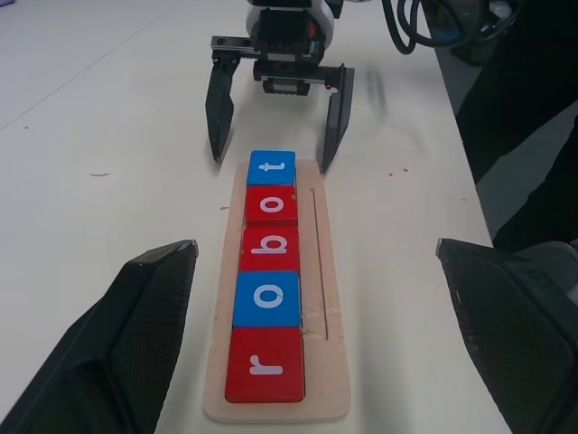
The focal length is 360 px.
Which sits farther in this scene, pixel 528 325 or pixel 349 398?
pixel 349 398

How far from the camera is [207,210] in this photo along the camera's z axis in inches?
9.43

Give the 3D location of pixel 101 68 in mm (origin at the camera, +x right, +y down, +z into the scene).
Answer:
(-219, -175, 406)

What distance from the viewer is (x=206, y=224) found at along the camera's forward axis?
23.0 centimetres

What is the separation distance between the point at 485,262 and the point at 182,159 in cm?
24.7

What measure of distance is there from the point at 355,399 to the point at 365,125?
230mm

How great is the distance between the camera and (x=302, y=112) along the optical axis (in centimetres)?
32.9

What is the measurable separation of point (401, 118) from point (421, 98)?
47 millimetres

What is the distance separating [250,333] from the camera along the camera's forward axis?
16.3cm

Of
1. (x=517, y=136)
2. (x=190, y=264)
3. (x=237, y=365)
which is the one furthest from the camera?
(x=517, y=136)

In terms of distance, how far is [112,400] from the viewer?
0.201 ft

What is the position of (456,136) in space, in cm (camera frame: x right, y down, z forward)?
(14.3, -7.1, 30.4)

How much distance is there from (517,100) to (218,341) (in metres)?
0.759

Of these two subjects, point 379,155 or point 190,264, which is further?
point 379,155

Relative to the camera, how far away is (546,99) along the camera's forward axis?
651 mm

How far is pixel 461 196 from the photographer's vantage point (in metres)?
0.254

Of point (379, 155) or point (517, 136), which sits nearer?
point (379, 155)

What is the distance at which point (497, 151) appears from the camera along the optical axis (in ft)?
2.607

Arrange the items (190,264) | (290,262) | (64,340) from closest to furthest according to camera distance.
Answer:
(64,340) → (190,264) → (290,262)

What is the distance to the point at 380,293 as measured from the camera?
0.196 m

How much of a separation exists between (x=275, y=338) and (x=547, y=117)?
78.2 centimetres

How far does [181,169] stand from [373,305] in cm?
17.4

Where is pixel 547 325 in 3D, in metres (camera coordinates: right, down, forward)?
(0.045, 0.018, 0.061)
